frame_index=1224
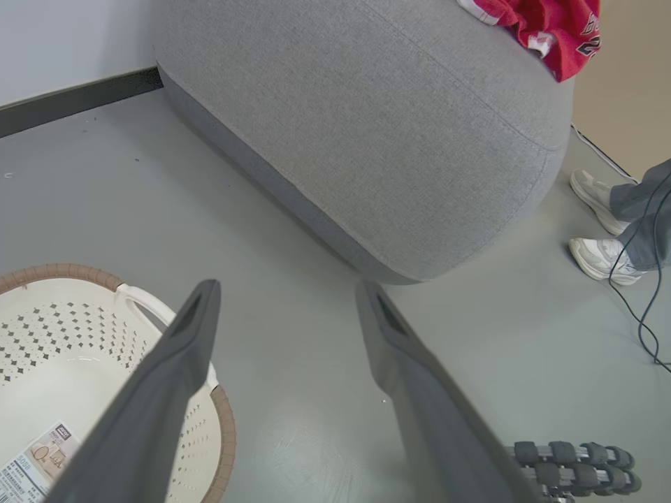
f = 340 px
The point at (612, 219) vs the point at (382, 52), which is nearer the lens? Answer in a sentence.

The nearer one is the point at (382, 52).

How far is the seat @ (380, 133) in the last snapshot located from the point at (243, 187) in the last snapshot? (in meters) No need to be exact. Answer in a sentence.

They're about 0.28m apart.

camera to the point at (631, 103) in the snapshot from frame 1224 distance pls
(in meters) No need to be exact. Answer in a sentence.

The depth is 1.51m.

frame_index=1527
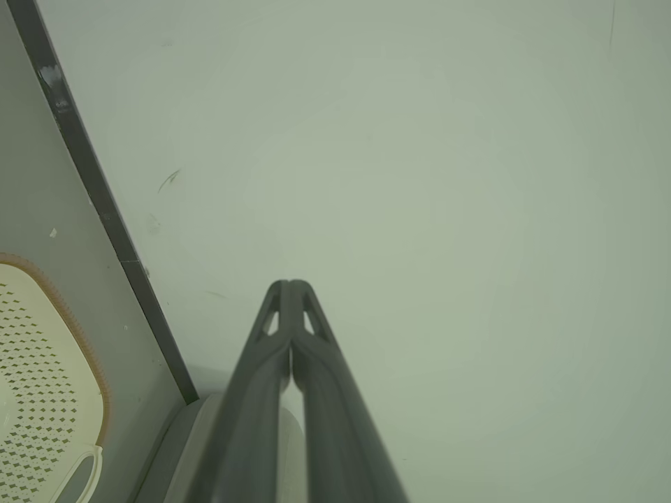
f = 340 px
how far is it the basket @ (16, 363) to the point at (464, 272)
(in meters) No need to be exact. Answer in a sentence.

They're about 0.68m apart.

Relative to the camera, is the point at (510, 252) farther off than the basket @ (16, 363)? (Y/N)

Y.

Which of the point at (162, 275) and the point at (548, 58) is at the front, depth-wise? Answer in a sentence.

The point at (548, 58) is nearer.

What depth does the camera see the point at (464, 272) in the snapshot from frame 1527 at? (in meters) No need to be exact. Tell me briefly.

Roughly 0.63m.

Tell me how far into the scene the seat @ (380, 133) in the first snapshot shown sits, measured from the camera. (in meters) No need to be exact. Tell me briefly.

Roughly 0.37m.

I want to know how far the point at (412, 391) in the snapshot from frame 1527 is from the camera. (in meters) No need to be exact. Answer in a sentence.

It's about 0.81m away.

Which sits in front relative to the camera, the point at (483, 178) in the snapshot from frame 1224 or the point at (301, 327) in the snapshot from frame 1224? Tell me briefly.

Closer: the point at (483, 178) in the snapshot from frame 1224

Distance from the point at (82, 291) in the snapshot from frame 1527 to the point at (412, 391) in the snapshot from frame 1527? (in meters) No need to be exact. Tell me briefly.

Just about 0.72m.

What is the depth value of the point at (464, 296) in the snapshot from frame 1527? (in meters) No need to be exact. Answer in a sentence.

It's 0.66m away.

